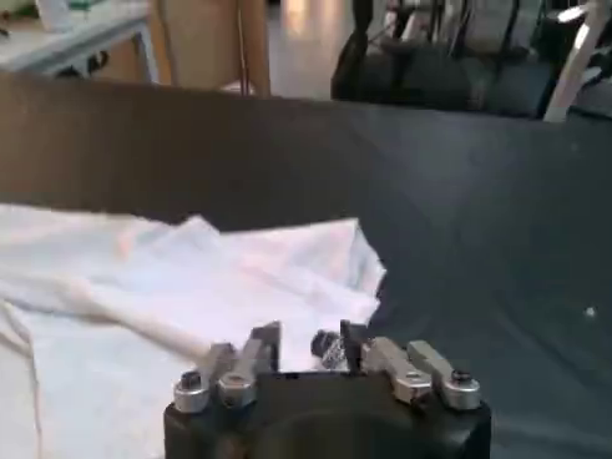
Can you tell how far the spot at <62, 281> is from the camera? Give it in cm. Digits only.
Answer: 31.1
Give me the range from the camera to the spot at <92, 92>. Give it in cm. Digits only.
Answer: 65.6
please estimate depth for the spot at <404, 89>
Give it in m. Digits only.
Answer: 1.469
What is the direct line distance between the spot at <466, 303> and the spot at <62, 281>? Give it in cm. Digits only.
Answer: 31.8
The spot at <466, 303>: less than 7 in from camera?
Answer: no
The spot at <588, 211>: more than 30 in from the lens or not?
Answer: no
